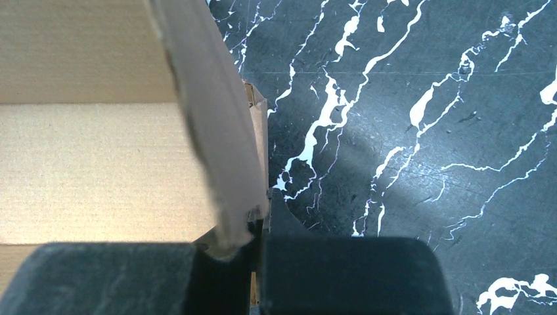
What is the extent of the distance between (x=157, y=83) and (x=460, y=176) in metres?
0.186

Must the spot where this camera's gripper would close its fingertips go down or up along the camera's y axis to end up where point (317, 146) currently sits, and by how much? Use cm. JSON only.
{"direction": "up", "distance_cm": 2.8}

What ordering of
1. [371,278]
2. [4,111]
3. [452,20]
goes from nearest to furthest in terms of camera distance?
[371,278] → [4,111] → [452,20]

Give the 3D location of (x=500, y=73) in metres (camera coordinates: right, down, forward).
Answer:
(0.138, -0.054, 0.175)

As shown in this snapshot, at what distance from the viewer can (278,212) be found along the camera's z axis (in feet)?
0.347

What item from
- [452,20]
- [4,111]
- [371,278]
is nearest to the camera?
[371,278]

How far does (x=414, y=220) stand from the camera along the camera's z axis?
18.8 centimetres

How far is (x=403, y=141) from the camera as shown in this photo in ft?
0.624

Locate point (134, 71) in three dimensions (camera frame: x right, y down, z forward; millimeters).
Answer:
(-64, -39, 125)

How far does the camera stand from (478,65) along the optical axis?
7.04 inches

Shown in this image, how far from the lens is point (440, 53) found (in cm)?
18.5

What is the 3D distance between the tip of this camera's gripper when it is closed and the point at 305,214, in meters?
0.068

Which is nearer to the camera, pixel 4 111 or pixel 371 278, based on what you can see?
pixel 371 278

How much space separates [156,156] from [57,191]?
0.066 metres

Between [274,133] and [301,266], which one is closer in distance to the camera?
[301,266]

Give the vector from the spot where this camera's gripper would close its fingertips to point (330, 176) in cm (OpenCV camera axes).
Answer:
(4.5, -0.6, 5.4)

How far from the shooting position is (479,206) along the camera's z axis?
17.7 cm

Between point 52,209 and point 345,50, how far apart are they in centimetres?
21.7

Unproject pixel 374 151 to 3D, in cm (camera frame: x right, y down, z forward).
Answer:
(6.5, -0.6, 19.5)

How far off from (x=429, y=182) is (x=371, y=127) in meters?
0.052

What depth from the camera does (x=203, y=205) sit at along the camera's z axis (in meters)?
0.171

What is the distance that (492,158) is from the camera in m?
0.176

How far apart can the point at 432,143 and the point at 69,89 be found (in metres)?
0.212

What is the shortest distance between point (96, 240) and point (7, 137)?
0.079 m

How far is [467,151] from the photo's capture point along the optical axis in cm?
18.0

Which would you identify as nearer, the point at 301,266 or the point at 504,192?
the point at 301,266

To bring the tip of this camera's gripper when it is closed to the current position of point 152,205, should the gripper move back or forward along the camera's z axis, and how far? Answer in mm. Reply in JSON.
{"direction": "forward", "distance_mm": 22}
